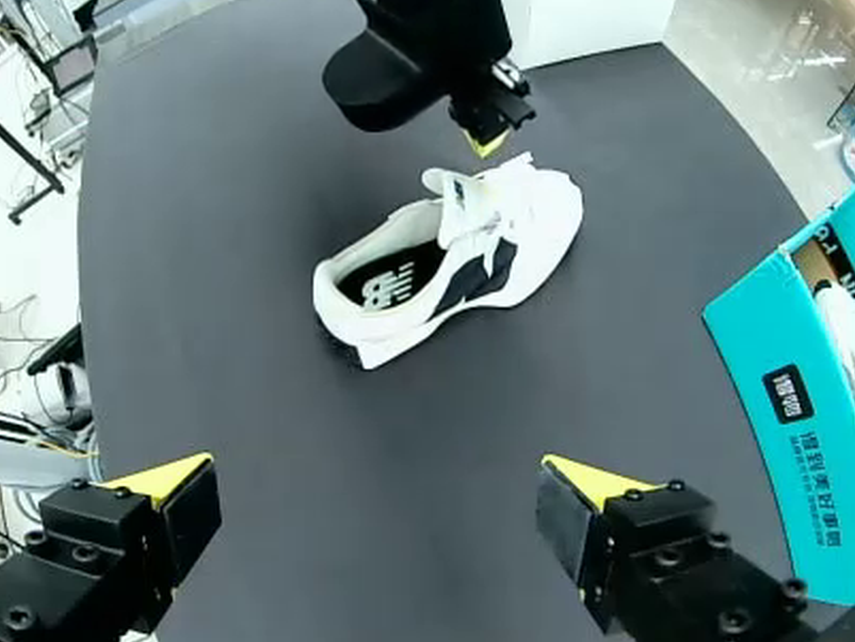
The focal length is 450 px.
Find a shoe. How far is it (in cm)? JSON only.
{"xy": [472, 246], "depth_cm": 35.8}
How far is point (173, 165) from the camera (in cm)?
56.3
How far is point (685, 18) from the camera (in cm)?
173.2
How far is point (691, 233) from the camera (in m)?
0.436
